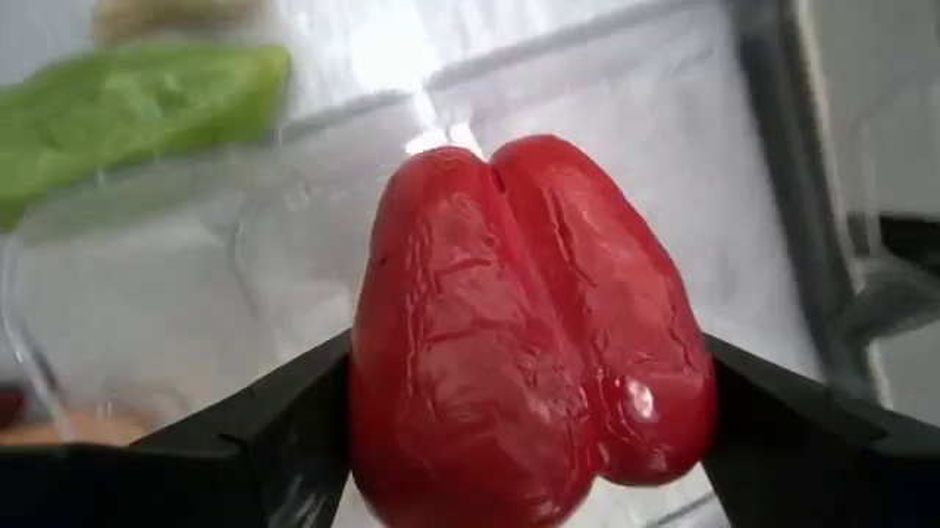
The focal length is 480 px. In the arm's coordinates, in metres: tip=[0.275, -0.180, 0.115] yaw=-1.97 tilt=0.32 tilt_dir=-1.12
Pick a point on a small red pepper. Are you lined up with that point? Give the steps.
Small red pepper: at (530, 330)
Where the gripper would land: (519, 349)
Error right in the picture ≈ -0.009 m (as if seen from straight overhead; perspective puts the point's pixel right of the landing spot)
Error up in the picture ≈ 0.013 m
Picture right, in the arm's axes = (cos(yaw), sin(yaw)) = (cos(-1.97), sin(-1.97)) = (-0.389, -0.921)
Picture up, in the arm's axes = (-sin(yaw), cos(yaw)) = (0.921, -0.389)
Move = error right · picture right + error up · picture up = -0.009 · (-0.389, -0.921) + 0.013 · (0.921, -0.389) = (0.015, 0.003) m
New position = tip + move = (0.275, -0.180) + (0.015, 0.003) = (0.290, -0.177) m
Distance to move = √(0.015² + 0.003²) = 0.015 m
Lined up (within 0.02 m)? 0.015 < 0.02, so yes
